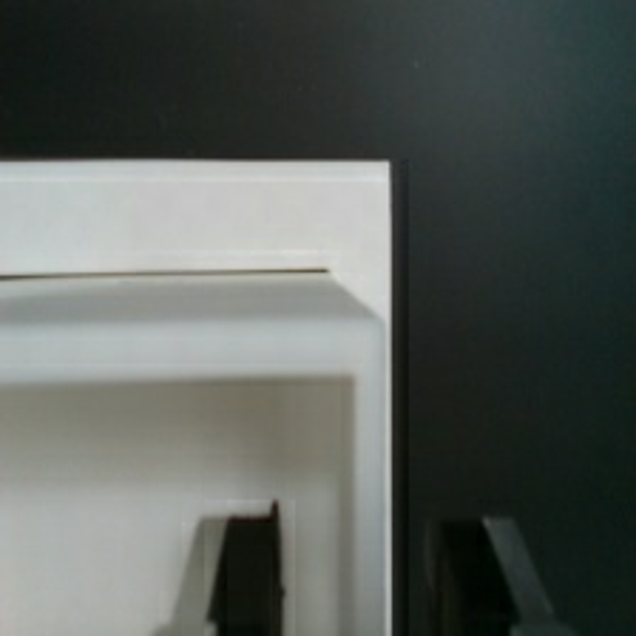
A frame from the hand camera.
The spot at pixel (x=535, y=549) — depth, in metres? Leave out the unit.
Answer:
0.187
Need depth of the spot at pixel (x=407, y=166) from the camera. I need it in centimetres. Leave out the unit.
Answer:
17.8
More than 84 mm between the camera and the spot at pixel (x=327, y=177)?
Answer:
yes
